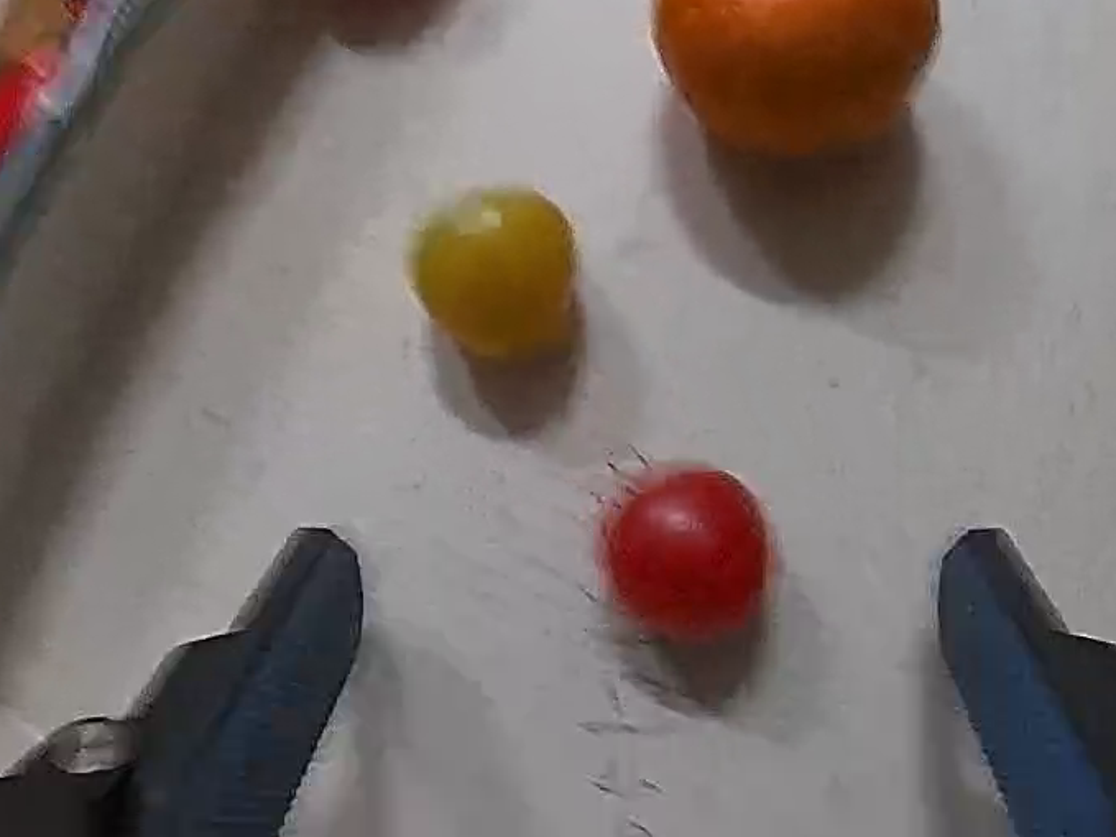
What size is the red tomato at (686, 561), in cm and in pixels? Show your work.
Actual size ≈ 2.2 cm
Endpoints: (686, 466), (686, 643)
Size in pixels = 643 - 466 = 177 px
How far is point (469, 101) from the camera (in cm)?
15.1
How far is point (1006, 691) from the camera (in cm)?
9.4
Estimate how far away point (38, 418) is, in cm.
13.2
